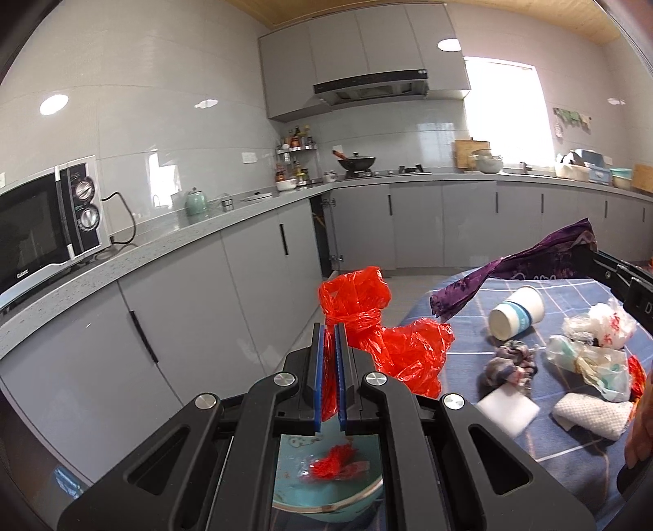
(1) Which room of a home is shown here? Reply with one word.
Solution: Kitchen
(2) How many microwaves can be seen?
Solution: There is one microwave.
(3) What's the depth to the spot at pixel x=163, y=202, in feet?
Solution: 3.6 feet
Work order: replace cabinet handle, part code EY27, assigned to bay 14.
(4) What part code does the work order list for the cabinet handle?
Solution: The part code listed is EY27.
(5) Tell me the distance from the viewpoint to the spot seen at x=383, y=331. Use feet.
Solution: 0.5 feet
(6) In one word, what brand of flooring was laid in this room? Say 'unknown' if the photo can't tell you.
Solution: Unknown
